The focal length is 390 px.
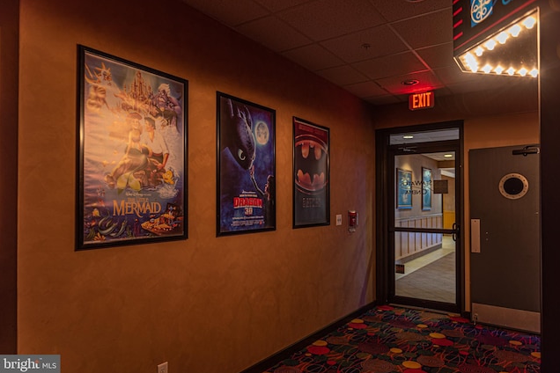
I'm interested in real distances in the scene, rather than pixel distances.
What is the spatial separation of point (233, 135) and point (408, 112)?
3360mm

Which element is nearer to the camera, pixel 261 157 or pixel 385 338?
pixel 261 157

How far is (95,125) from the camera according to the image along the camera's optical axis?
239 centimetres

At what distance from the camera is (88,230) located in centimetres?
234

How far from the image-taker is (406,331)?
4.81m

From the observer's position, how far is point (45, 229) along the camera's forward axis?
2.15m

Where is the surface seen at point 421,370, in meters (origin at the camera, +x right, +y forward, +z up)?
(1.34, 3.72, -1.74)

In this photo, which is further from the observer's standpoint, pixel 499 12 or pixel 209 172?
pixel 209 172

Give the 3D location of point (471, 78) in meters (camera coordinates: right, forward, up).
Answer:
(2.30, 4.72, 1.30)

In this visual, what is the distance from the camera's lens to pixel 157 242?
2752mm

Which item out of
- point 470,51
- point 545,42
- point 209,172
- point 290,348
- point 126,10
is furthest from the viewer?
point 290,348

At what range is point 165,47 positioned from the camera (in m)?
2.84

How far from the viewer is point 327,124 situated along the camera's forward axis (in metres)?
4.84

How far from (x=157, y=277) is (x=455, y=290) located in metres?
4.59

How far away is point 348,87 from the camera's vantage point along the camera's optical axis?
16.7 feet

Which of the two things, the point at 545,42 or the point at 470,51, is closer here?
the point at 545,42

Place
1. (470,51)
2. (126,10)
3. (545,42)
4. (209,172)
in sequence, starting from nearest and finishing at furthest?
(545,42), (470,51), (126,10), (209,172)

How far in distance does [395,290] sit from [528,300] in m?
1.82

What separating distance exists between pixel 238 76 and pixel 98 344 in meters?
2.34

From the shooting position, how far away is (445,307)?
5.62m

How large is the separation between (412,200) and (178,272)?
168 inches

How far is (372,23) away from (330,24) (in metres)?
0.34

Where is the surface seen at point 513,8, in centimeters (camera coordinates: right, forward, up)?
(90, 152, 69)
